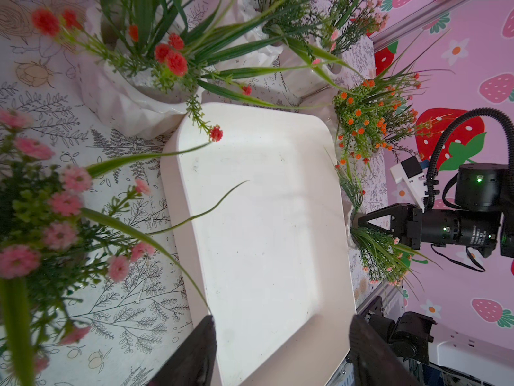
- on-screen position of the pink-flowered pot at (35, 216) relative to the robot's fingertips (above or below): above
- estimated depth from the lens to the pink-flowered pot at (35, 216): 8.3 cm
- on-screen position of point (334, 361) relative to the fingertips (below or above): below
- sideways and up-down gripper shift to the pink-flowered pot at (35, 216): 9.7 cm to the left, 4.5 cm up
